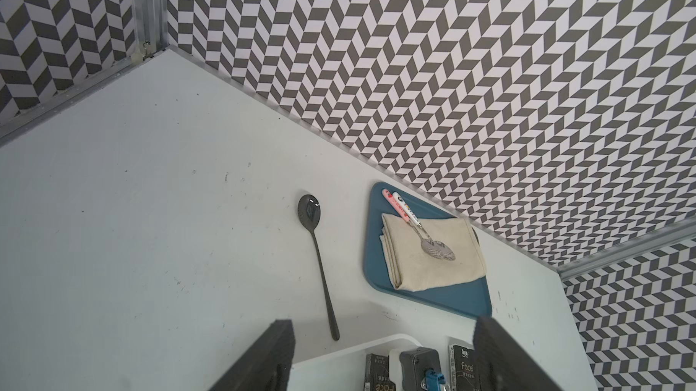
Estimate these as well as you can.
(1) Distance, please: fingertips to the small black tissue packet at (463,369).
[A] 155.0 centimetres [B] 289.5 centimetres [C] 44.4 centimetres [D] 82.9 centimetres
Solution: C
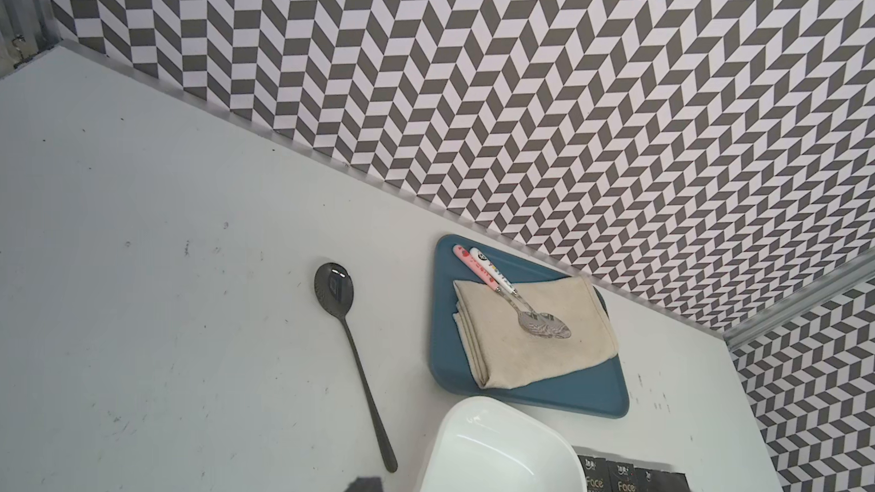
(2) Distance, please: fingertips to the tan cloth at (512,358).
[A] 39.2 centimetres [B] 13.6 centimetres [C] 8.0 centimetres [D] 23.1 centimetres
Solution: A
